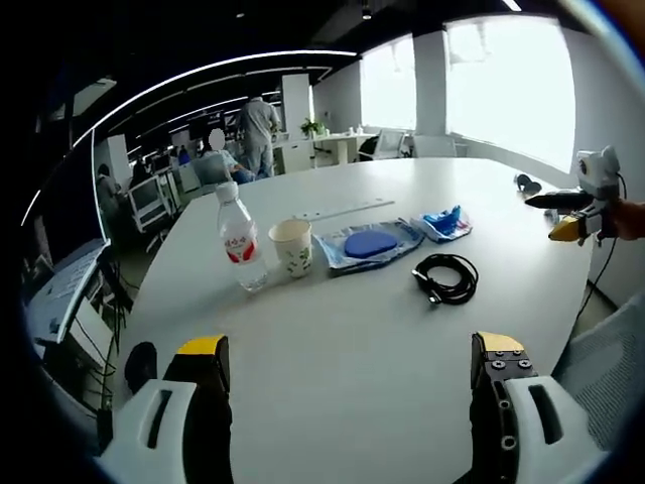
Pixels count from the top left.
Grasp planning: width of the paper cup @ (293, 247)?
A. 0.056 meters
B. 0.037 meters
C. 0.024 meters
A
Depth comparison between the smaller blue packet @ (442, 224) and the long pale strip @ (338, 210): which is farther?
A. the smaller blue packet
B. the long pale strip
B
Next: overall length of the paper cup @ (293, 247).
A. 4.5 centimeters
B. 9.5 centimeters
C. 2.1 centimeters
B
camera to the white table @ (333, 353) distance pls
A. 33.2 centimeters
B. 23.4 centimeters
B
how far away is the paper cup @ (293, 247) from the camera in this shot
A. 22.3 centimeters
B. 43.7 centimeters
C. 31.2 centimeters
C
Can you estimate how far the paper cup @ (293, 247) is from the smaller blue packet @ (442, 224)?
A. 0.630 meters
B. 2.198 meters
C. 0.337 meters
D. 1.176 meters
C
